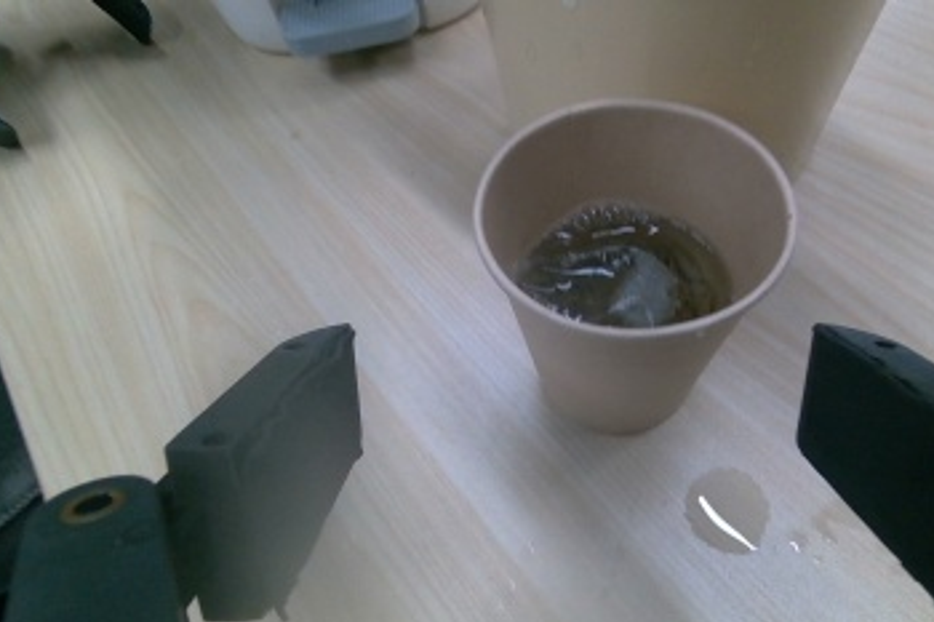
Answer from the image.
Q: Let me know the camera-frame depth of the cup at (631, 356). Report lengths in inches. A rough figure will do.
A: That's 5 inches.
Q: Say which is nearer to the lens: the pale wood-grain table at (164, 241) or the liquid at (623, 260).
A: That's the liquid.
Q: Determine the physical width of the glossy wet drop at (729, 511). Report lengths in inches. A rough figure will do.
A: Roughly 1 inch.
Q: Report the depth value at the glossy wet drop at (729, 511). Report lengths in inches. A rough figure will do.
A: Roughly 7 inches.
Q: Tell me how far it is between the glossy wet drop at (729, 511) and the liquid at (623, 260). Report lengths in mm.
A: The distance is about 83 millimetres.
